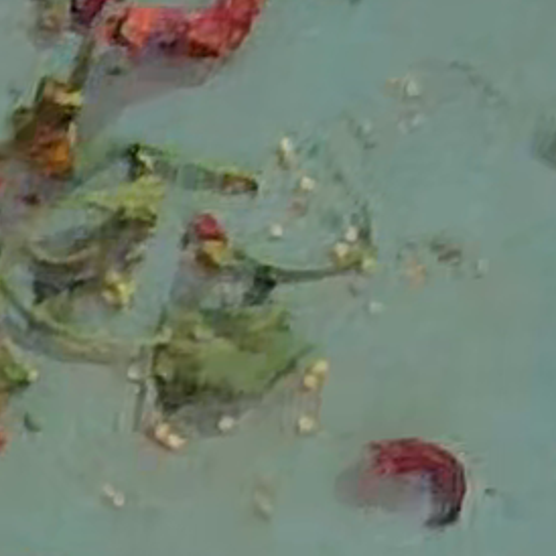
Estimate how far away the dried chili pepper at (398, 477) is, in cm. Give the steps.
Edges: (350, 473), (461, 512)
Real size ≈ 2.7 cm
Apparent size = √((461 - 350)² + (512 - 473)²) = 118 px
Focal length ≈ 1510 px
Depth = focal length · real size / apparent size = 1510 · 2.7 / 118 = 34.6 cm
